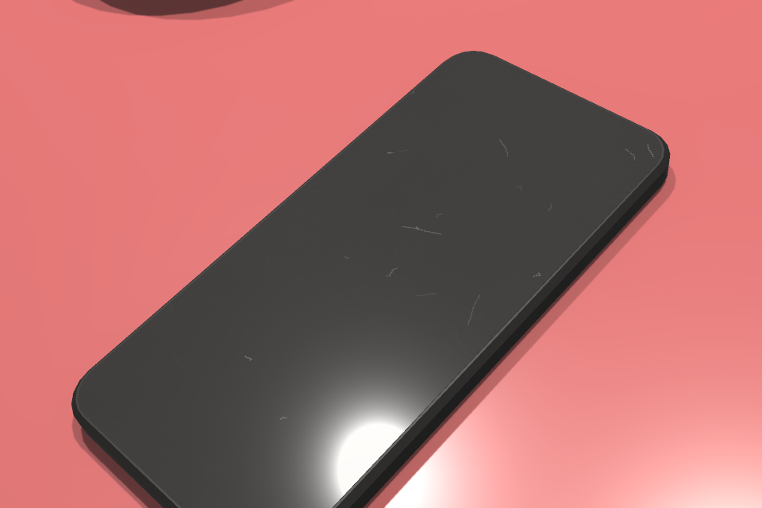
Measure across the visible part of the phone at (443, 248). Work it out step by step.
True span: about 14.3 cm
Edge pixels: (155, 499), (605, 108)
Apparent span = sqrt((605 - 155)^2 + (499 - 108)^2) = 596 px
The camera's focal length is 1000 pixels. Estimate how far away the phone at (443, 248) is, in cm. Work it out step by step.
Distance from the camera = focal length * true span / apparent span = 1000 * 14.3 / 596 = 24.0 cm
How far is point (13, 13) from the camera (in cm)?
32.7
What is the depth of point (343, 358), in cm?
21.8
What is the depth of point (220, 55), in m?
0.300
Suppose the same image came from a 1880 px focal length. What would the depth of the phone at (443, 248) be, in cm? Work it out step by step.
Distance from the camera = focal length * true span / apparent span = 1880 * 14.3 / 596 = 45.1 cm
